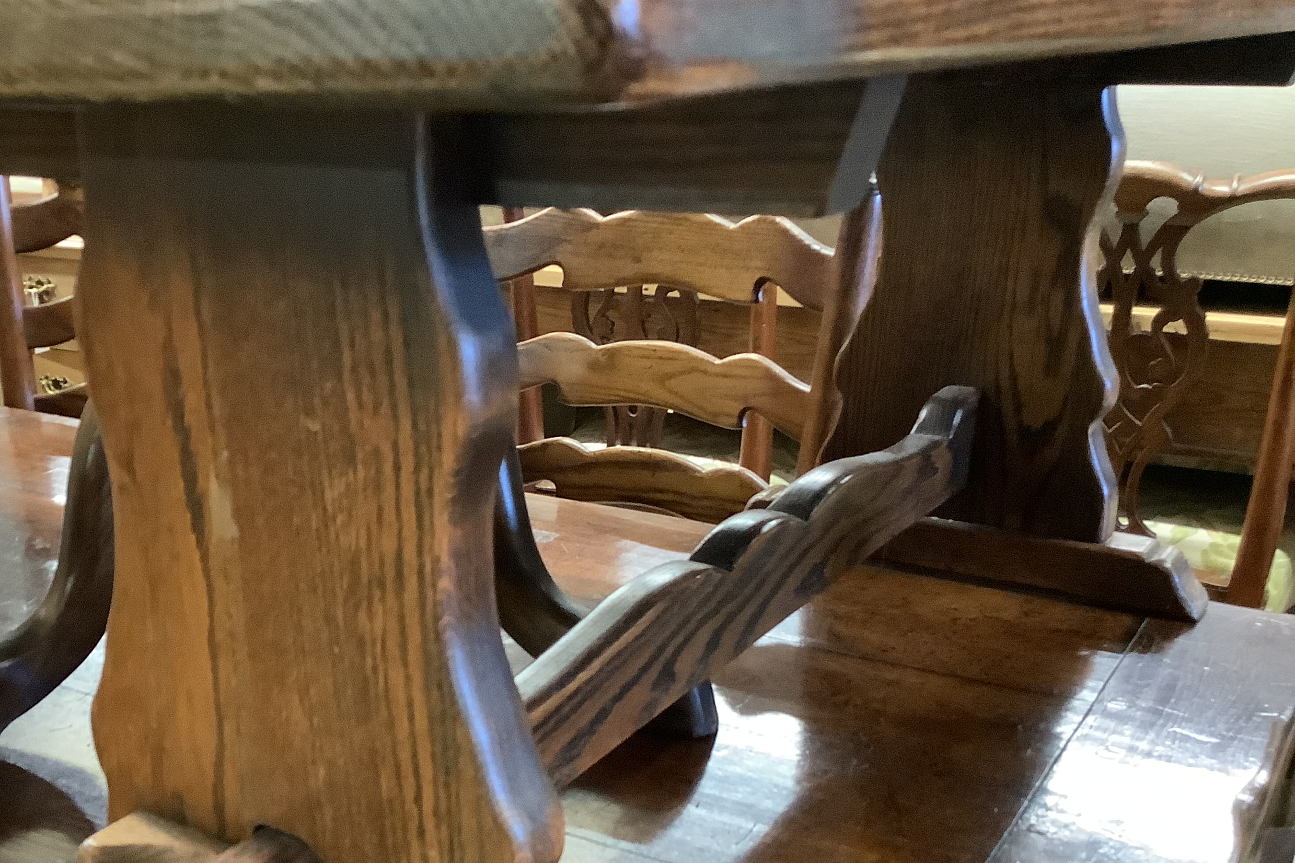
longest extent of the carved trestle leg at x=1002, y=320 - 0.41 metres
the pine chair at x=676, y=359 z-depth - 2.05 metres
